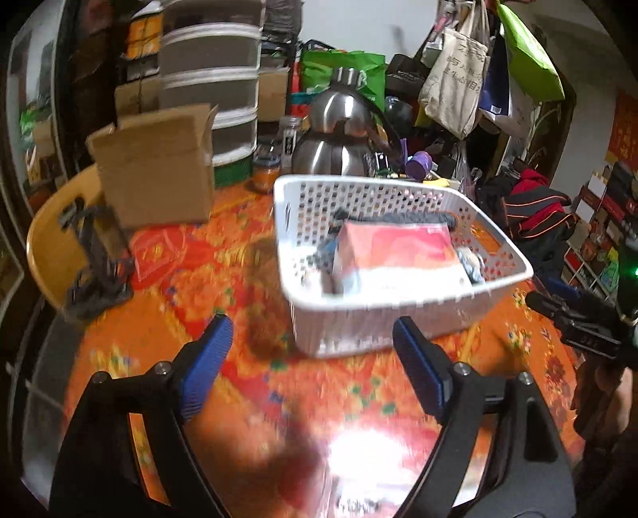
**Question:** Find the depth of the surface at 103,222. Report lengths in millimeters.
**Answer:** The surface at 103,222 has a depth from the camera of 362 mm.

**Question:** camera to the surface at 490,246 longer than camera to the surface at 125,216? Answer yes or no.
**Answer:** no

**Question:** How far does the surface at 494,309 lie from the point of view of this shot (millimeters)?
**Answer:** The camera is separated from the surface at 494,309 by 321 mm.

**Question:** Give me the range from the camera to the surface at 298,189. Report lengths in millimeters.
**Answer:** Seen from the camera, the surface at 298,189 lies at a depth of 315 mm.

**Question:** For this image, is the surface at 450,279 less than 400 mm away from the camera? Answer yes or no.
**Answer:** yes

